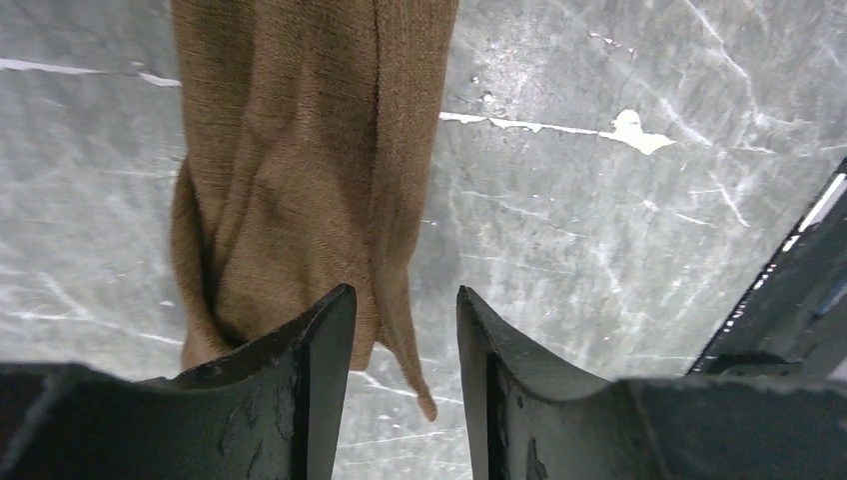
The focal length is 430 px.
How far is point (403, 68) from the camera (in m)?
0.144
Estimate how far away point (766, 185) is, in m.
0.217
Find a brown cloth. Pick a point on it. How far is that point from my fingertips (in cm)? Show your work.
Where the fingertips would meet: at (404, 293), depth: about 14.9 cm
Brown cloth: at (313, 74), depth: about 14.2 cm
Forward = object depth - fingertip depth = 14.2 - 14.9 = -0.7 cm
Right of the fingertips: about -3.0 cm
Down from the fingertips: about -7.3 cm
Straight-line distance = sqrt(forward^2 + right^2 + down^2) = sqrt((-0.7)^2 + (-3.0)^2 + (-7.3)^2) = 7.9 cm
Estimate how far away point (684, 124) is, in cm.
19.0
